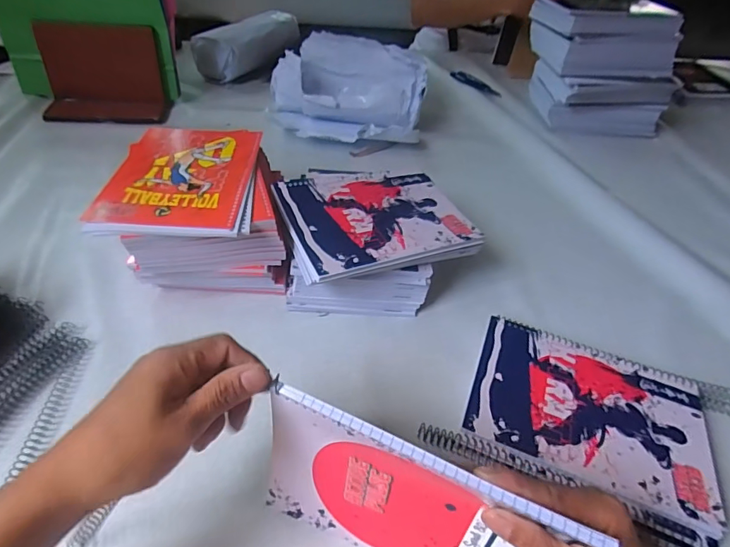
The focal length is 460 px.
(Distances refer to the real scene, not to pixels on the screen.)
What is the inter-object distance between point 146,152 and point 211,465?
357 millimetres

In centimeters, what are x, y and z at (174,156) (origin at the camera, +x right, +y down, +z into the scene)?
(-22.1, -13.5, 51.0)

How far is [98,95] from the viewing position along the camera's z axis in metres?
0.785

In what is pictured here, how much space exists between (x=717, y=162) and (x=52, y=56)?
3.928 feet

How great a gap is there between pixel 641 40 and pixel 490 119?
0.849 ft

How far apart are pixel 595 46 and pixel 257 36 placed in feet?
2.019

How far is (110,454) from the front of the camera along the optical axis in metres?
0.218

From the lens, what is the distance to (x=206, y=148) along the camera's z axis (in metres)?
0.526

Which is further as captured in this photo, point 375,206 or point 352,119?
point 352,119

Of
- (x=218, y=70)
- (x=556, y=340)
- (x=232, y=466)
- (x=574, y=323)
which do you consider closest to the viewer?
(x=232, y=466)

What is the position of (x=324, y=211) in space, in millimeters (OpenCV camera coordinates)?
(-46, -68, 500)

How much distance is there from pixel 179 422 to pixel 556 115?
863 mm

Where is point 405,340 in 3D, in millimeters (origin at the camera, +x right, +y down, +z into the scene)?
(42, 72, 495)

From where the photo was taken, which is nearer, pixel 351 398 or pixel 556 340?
pixel 351 398

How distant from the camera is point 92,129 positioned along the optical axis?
0.743m

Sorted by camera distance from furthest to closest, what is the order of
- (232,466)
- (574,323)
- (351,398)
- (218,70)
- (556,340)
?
(218,70) → (574,323) → (556,340) → (351,398) → (232,466)

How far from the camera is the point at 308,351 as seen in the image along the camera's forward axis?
0.466m

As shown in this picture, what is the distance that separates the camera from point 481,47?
1.268m

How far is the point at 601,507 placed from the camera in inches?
10.11

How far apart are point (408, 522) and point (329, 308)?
0.244m

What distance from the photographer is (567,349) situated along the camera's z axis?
0.478 metres

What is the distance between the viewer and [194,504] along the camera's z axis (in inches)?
13.83

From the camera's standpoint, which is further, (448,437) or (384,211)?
(384,211)
